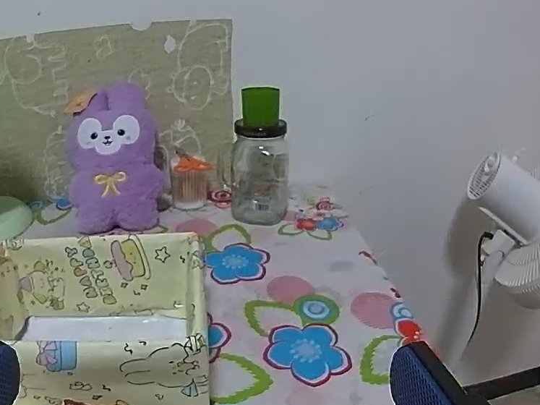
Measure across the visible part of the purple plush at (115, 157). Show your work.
True size ≈ 12.5 cm
Edges: (70, 161), (155, 154)
Size in the image = √((155 - 70)² + (161 - 154)²) = 85 px
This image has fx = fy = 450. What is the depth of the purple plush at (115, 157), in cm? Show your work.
Depth = focal length · true size / size in the image = 450 · 12.5 / 85 = 66.2 cm
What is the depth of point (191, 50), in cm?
65.4
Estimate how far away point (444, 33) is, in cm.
64.3
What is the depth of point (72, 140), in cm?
62.7
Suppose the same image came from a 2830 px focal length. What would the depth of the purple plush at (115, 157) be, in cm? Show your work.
Depth = focal length · true size / size in the image = 2830 · 12.5 / 85 = 416.2 cm
